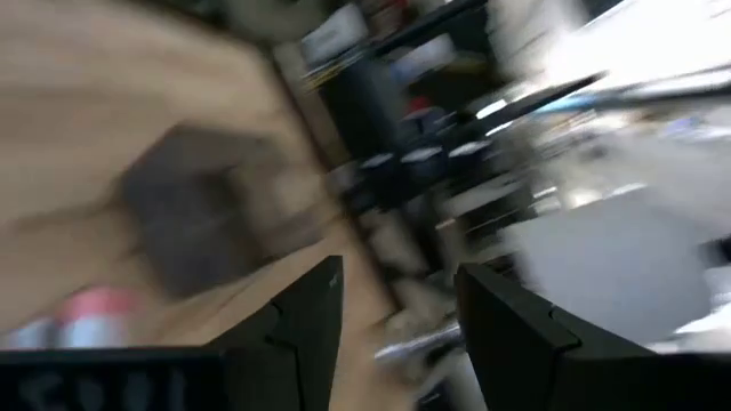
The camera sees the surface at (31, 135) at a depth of 0.229 meters.
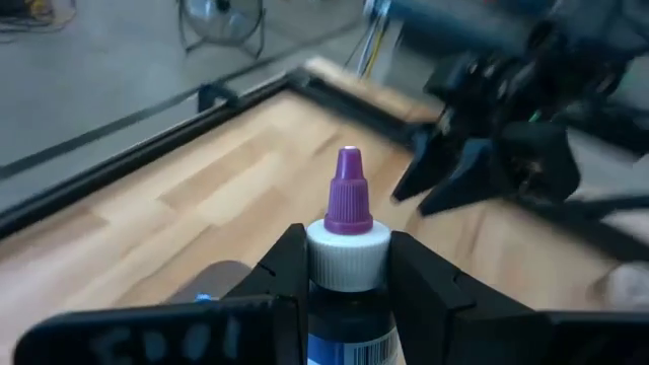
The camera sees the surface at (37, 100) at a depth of 1.651 meters.
